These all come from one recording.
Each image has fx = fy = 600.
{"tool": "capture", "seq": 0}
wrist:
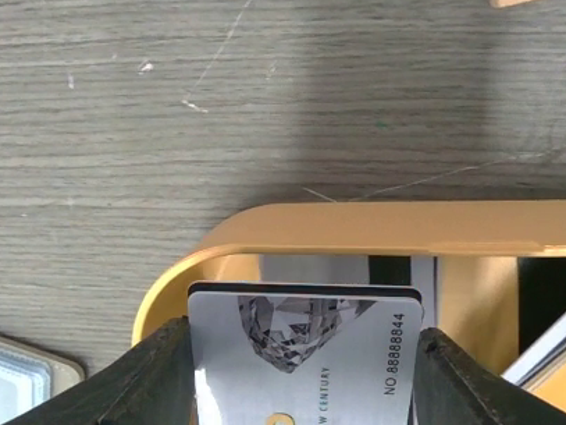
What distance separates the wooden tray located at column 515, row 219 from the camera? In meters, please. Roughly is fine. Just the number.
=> 0.15
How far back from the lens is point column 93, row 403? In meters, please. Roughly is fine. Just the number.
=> 0.09
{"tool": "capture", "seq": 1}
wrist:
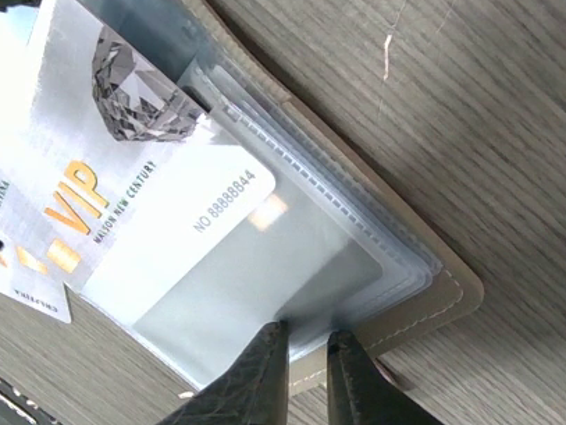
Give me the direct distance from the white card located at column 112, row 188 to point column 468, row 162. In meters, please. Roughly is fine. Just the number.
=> 0.08
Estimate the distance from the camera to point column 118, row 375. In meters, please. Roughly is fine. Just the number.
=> 0.22
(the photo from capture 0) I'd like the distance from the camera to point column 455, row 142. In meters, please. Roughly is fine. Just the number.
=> 0.17
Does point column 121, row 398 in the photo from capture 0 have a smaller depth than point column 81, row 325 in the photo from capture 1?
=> yes
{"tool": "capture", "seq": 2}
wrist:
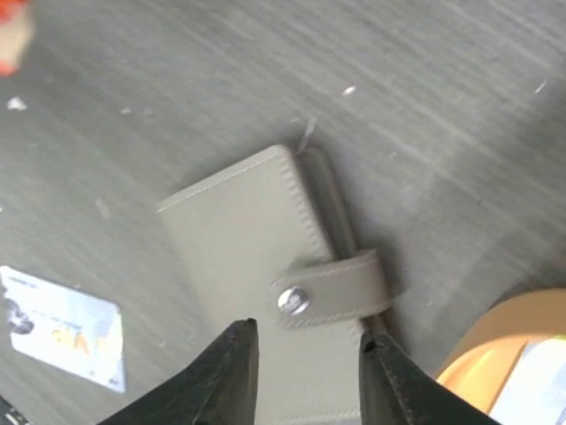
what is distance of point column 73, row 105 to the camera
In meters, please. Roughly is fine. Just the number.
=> 0.28
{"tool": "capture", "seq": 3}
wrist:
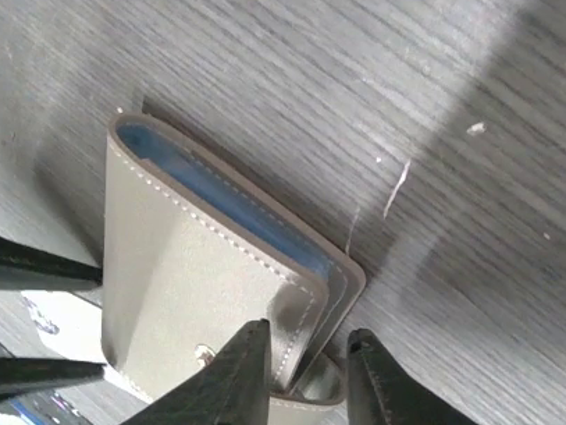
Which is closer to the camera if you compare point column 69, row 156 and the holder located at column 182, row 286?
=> holder located at column 182, row 286
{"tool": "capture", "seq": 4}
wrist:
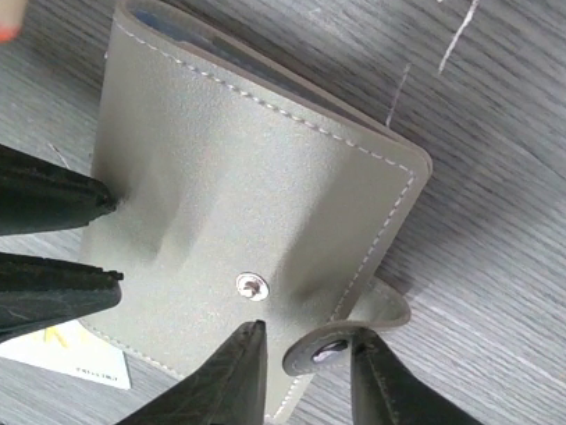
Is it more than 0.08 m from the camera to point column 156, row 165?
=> yes
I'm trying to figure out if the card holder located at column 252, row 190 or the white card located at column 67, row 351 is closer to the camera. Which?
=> card holder
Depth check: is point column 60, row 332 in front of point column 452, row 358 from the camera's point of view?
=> no
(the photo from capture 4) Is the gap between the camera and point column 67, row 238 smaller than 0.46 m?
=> yes
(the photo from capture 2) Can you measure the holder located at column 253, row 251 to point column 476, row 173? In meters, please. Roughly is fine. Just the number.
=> 0.09
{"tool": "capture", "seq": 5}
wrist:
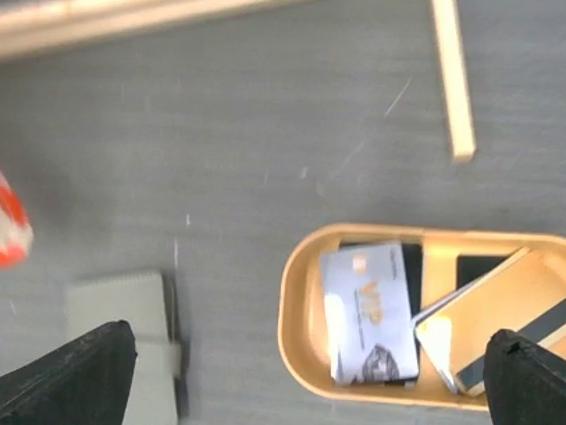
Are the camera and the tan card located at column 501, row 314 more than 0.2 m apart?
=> yes
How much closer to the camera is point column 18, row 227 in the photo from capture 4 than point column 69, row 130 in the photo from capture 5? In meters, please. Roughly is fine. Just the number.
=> 0.31
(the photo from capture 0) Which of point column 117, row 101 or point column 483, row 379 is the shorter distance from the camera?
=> point column 483, row 379
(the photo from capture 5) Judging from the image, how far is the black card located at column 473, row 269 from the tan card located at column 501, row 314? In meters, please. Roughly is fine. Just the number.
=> 0.03
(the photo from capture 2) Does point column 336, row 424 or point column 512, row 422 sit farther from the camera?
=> point column 336, row 424
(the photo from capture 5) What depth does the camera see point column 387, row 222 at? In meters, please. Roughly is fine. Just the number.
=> 0.40
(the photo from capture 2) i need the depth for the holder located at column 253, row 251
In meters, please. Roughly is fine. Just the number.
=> 0.23
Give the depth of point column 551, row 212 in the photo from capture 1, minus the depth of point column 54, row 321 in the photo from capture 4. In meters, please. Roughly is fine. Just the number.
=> -0.04
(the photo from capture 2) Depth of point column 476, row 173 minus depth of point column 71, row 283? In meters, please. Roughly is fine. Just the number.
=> -0.12
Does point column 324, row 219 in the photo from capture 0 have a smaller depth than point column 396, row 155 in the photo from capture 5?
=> yes
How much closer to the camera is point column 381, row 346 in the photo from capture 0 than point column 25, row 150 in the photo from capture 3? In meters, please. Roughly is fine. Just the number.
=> 0.08
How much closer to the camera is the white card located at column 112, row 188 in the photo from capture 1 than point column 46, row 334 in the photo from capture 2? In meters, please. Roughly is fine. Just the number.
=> 0.20
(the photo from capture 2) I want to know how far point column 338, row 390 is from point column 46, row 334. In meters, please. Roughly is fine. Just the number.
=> 0.19
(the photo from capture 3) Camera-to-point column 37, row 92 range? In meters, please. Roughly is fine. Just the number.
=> 0.20
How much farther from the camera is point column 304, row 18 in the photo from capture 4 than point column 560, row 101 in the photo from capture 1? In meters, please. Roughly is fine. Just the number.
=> 0.04
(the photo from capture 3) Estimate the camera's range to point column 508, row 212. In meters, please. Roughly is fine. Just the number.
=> 0.12
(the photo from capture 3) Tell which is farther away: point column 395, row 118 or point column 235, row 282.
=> point column 235, row 282
